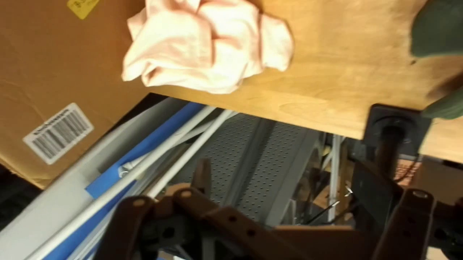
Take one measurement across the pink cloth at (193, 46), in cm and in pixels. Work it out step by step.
Actual size ≈ 22.3 cm
Opposite edges: (130, 46), (293, 46)
Size in the image = 293 − 130 = 163 px
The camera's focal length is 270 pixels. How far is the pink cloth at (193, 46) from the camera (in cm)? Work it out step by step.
Distance = focal length × actual size ÷ size in the image = 270 × 22.3 ÷ 163 = 36.9 cm
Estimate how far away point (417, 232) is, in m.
0.09
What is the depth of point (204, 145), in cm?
123.9
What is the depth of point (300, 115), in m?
0.46
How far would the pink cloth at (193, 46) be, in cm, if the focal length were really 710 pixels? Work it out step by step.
Distance = focal length × actual size ÷ size in the image = 710 × 22.3 ÷ 163 = 97.1 cm
